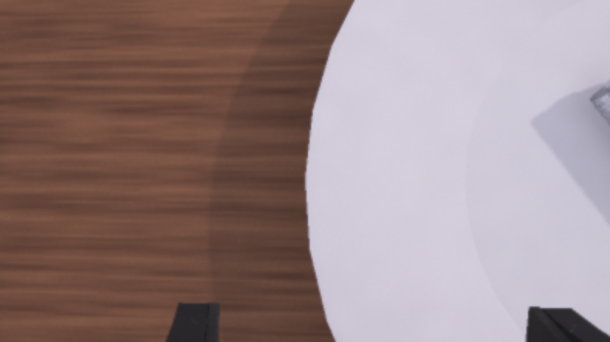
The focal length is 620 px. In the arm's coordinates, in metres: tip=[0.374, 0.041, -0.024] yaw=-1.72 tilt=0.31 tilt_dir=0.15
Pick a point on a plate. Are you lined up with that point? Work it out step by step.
Plate: at (513, 141)
Going straight down, the gripper lands at: (354, 286)
Error right in the picture: about 0.045 m
Error up in the picture: about 0.038 m
Picture right, in the arm's axes = (cos(yaw), sin(yaw)) = (cos(-1.72), sin(-1.72)) = (-0.149, -0.989)
Picture up, in the arm's axes = (-sin(yaw), cos(yaw)) = (0.989, -0.149)
Move = error right * picture right + error up * picture up = 0.045 * (-0.149, -0.989) + 0.038 * (0.989, -0.149) = (0.031, -0.050) m
Target = tip + move = (0.374, 0.041) + (0.031, -0.050) = (0.405, -0.009) m
Distance to move = sqrt(0.031^2 + (-0.050)^2) = 0.059 m
Lined up (within 0.02 m)? 0.059 >= 0.02, so no
